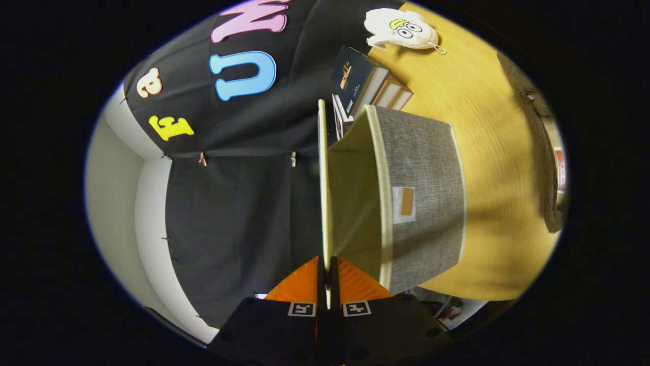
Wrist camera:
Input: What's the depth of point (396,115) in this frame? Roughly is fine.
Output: Approximately 7 inches.
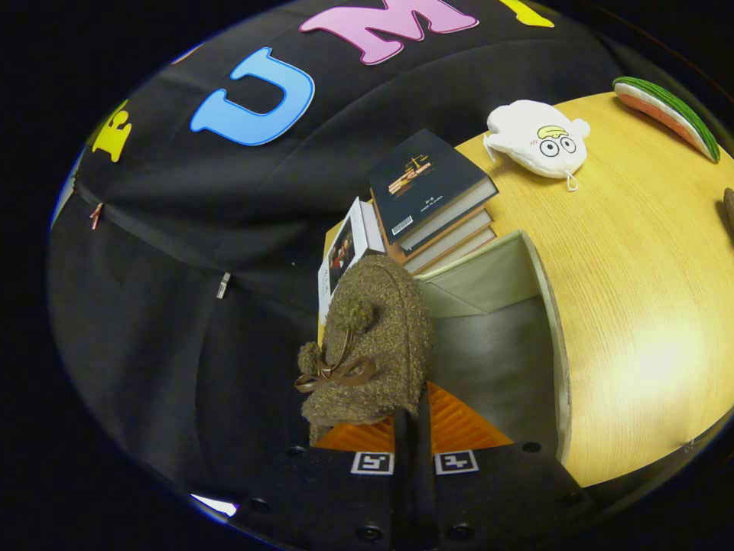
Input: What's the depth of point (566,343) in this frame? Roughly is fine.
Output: Approximately 9 inches.
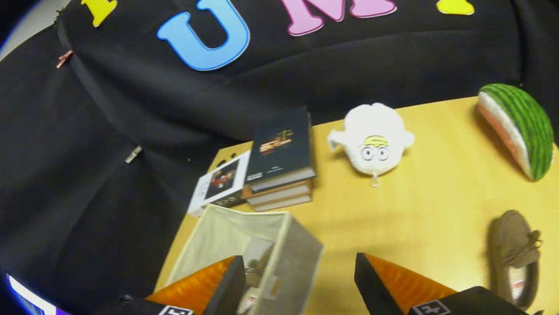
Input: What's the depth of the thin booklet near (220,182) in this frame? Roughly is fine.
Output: Approximately 27 inches.
